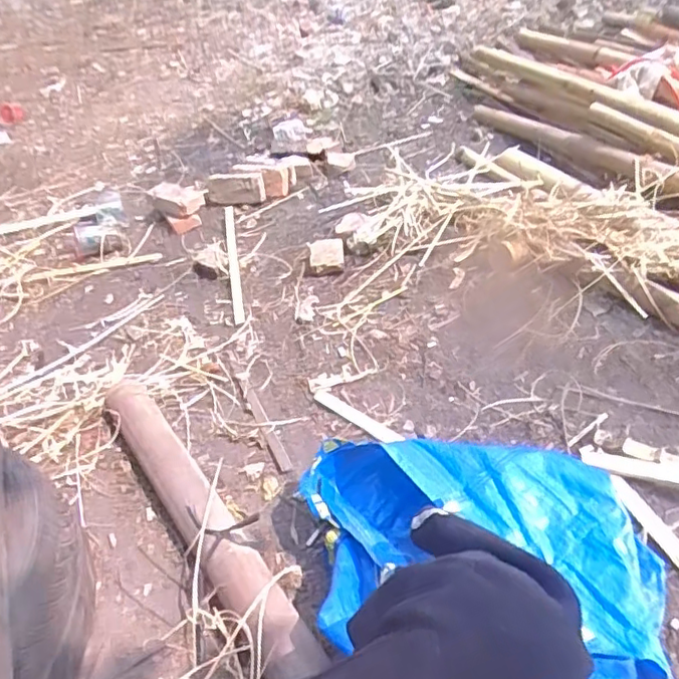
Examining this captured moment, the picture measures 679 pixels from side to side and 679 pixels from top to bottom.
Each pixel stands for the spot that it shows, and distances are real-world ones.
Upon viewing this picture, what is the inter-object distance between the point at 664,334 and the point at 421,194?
24.61 inches

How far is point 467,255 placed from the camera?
1348 mm

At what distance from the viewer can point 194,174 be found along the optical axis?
1.77m

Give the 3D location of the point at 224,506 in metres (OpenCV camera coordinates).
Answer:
(-0.175, 0.255, 0.921)

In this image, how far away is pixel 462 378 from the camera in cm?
110.8

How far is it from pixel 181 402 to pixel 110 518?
243 mm

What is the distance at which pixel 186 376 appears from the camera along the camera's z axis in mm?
1178

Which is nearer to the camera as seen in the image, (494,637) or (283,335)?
(494,637)

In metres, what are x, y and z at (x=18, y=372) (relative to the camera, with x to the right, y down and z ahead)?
(-0.654, 0.067, 1.231)

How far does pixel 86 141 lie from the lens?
198.1 cm

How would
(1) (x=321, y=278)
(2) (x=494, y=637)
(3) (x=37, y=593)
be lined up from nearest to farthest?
(2) (x=494, y=637), (3) (x=37, y=593), (1) (x=321, y=278)

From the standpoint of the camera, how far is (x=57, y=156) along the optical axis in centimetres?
188.9

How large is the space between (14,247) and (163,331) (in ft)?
1.97

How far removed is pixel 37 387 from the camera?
1156mm

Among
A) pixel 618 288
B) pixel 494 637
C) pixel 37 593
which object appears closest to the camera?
pixel 494 637

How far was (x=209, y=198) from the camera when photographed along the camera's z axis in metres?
1.62

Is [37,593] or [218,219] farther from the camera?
[218,219]

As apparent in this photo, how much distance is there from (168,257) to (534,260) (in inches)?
34.40

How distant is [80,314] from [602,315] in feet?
3.73

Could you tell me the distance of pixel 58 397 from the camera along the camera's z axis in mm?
1173

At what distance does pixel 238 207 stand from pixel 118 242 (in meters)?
0.33

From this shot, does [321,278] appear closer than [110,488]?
No

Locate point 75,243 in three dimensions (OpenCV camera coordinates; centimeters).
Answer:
(-66.1, -24.1, 151.6)
